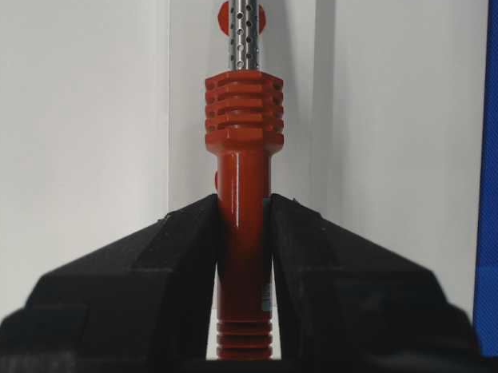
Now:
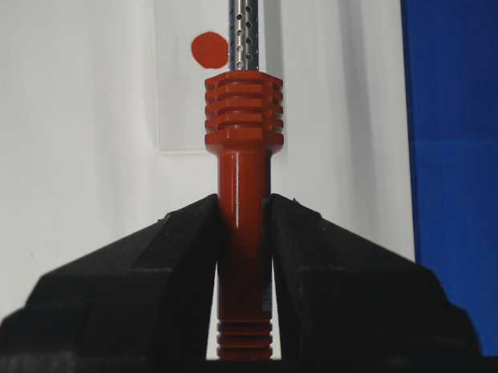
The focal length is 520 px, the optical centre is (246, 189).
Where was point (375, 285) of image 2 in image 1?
on the gripper
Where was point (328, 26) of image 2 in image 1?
[389, 131]
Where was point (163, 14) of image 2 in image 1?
[180, 125]
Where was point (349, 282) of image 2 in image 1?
on the gripper
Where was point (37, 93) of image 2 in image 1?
[18, 217]
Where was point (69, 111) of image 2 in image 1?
[58, 240]
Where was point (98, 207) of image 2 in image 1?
hidden
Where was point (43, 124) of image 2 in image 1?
[24, 257]
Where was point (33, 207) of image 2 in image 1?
hidden
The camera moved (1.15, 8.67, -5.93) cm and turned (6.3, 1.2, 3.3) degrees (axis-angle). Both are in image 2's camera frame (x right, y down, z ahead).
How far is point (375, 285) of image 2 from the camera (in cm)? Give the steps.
Match in image 1: it moves with the camera, so can't triangulate
Estimated depth ≈ 7.7 cm
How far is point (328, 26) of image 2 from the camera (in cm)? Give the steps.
Match in image 1: (389, 131)
Lens distortion: small
Corrected for the turn = (389, 131) rotated by (-6.3, -1.2, -3.3) degrees = (375, 181)
Disparity in y = 181 - 26 = 155 px
Pixels from centre = 181 - 189 = -8 px
Depth = (focal length * move down - pixels from centre * move ahead) / disparity = (520 * 8.67 - (-8) * (-5.93)) / 155 = (4508.4 - 47.44) / 155 = 4460.96 / 155 = 28.8 cm
